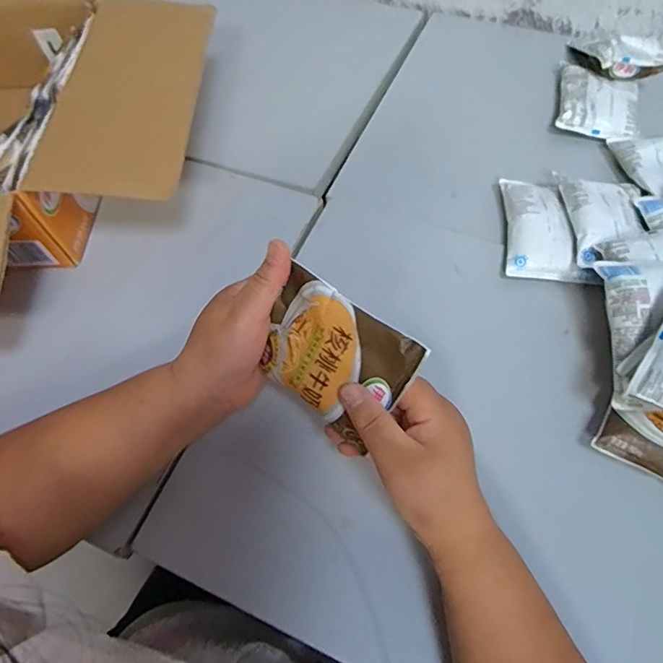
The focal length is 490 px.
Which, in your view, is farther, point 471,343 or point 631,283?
point 471,343

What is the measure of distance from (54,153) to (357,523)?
1.396ft

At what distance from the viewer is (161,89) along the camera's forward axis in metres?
0.486

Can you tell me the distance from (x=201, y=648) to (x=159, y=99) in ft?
1.607

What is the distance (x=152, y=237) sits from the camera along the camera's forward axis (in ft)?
1.737

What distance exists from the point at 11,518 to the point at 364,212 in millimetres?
415

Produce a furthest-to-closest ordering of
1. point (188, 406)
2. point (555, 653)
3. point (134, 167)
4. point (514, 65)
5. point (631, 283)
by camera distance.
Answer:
1. point (514, 65)
2. point (134, 167)
3. point (631, 283)
4. point (188, 406)
5. point (555, 653)

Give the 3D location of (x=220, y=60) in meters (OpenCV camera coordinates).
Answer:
(-0.153, -0.374, 0.671)

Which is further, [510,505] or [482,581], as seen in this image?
[510,505]

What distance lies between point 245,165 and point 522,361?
378 millimetres

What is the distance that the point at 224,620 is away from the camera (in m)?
0.429

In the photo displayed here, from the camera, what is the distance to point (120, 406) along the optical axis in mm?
343

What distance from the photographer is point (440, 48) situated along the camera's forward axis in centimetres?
67.2

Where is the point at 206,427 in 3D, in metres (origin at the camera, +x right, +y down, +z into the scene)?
(-0.096, 0.074, 0.370)

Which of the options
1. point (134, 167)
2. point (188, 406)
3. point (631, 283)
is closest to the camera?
point (188, 406)

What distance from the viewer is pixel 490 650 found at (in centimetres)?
28.1

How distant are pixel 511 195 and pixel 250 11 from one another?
517 mm

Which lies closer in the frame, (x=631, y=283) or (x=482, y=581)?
(x=482, y=581)

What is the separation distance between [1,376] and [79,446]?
0.192 m

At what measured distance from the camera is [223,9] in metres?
0.736

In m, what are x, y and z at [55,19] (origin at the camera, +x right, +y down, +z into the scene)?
(-0.341, -0.386, 0.601)

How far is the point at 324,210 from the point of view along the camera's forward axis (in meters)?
0.539

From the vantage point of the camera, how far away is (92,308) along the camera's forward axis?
0.488 m
